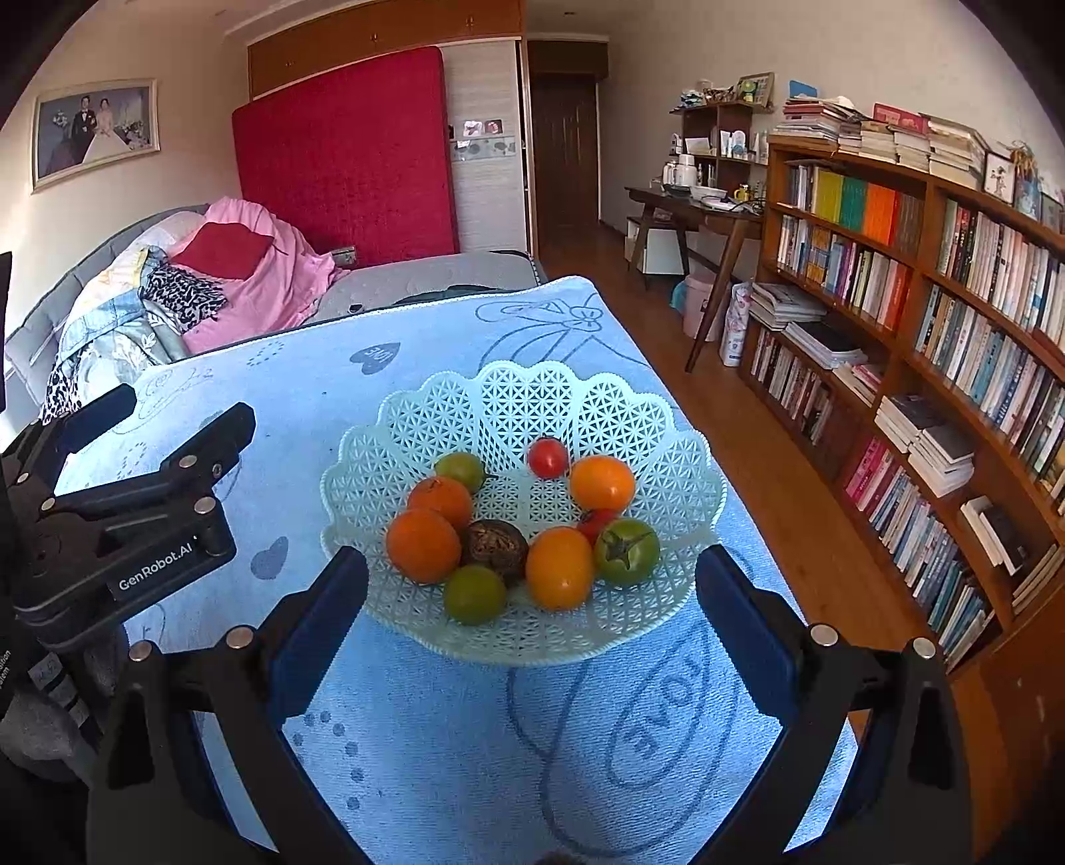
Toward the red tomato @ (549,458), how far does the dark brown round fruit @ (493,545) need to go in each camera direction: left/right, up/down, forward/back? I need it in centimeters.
Right: 3.2 centimeters, up: 4.2 centimeters, forward: 6.6 centimeters.

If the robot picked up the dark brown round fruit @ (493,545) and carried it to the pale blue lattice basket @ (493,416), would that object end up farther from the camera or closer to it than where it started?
Farther.

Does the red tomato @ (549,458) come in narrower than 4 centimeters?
Yes.

